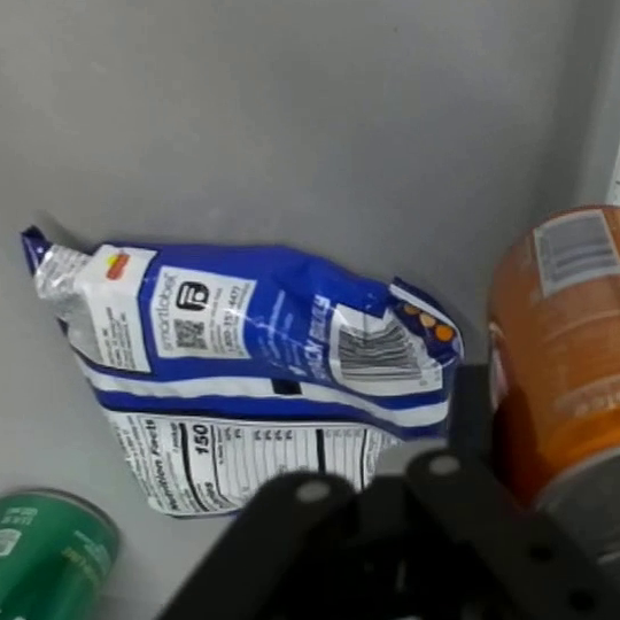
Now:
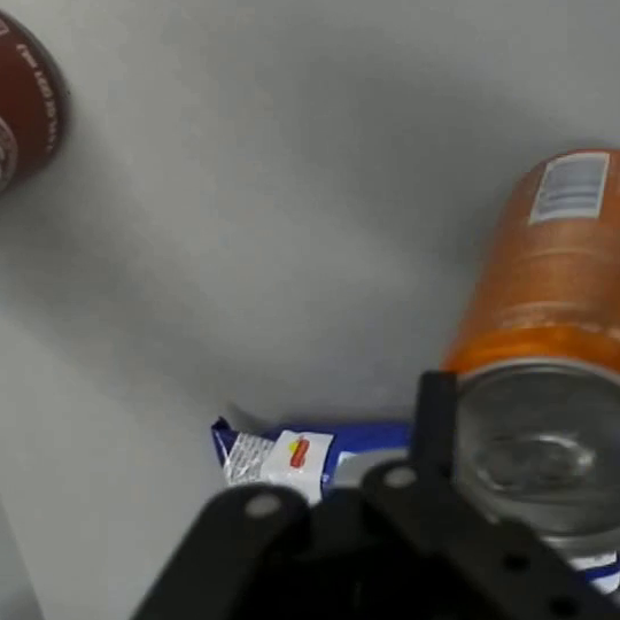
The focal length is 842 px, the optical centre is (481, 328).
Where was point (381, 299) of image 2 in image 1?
[209, 101]
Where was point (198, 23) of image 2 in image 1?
out of view
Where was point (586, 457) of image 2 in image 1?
moved
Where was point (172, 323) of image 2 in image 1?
out of view
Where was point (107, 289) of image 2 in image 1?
out of view
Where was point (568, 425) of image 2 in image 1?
moved
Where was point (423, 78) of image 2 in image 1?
out of view
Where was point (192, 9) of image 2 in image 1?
out of view
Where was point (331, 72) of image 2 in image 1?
out of view
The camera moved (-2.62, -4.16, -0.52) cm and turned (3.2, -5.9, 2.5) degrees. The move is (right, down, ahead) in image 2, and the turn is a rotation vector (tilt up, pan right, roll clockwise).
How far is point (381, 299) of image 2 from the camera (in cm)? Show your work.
Same point in image 1: (209, 101)
Lens distortion: small
Corrected for the turn = (209, 101) rotated by (-3.2, 5.9, -2.5) degrees = (297, 166)
Parallax in y = 166 - 299 = -133 px
Pixels from centre = 166 - 328 = -162 px
Depth = (focal length * move down - pixels from centre * move ahead) / parallax = (842 * (-4.16) - (-162) * (-0.52)) / (-133) = (-3502.72 - 84.24) / (-133) = -3586.96 / (-133) = 27.0 cm
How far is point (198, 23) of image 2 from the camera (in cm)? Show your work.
Same point in image 1: out of view, so can't triangulate
Estimated depth ≈ 23.2 cm
